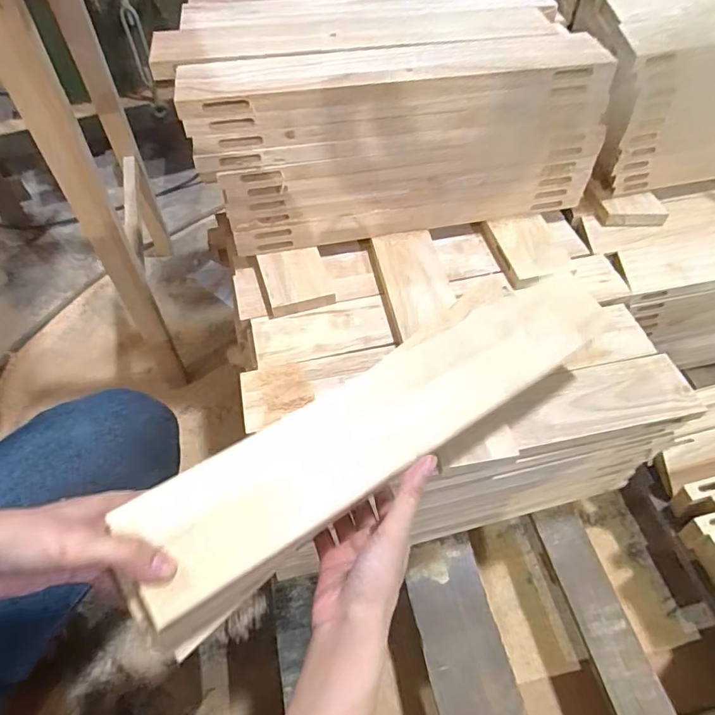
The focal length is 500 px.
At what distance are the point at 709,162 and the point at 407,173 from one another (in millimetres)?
457

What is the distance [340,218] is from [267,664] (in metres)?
0.569

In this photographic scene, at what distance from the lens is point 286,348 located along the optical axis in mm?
583

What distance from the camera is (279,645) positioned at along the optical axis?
22.43 inches

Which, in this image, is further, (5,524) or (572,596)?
(572,596)

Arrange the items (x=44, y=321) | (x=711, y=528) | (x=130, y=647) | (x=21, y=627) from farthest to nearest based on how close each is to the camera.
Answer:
(x=44, y=321) → (x=130, y=647) → (x=711, y=528) → (x=21, y=627)

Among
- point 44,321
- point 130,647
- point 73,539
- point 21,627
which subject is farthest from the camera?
point 44,321

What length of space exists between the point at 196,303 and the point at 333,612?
0.818 m

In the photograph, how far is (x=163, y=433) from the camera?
522 mm

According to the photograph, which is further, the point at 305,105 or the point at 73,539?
the point at 305,105

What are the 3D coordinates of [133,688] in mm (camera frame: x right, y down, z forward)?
(-284, 419, 639)

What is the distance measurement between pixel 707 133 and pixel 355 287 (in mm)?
518

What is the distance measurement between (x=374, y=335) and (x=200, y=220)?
0.774 m

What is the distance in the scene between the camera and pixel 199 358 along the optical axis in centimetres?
94.1

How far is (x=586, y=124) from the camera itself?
621mm

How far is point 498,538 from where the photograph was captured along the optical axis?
2.472 feet

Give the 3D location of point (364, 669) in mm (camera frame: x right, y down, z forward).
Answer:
(4, 191, 309)

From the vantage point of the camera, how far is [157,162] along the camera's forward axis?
135.9cm

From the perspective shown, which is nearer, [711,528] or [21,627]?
[21,627]

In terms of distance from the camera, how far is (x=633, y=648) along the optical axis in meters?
0.574

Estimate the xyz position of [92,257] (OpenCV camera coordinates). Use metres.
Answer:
(-0.591, -0.222, 1.126)

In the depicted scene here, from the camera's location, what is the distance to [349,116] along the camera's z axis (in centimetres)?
54.4

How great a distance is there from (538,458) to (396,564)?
0.821ft
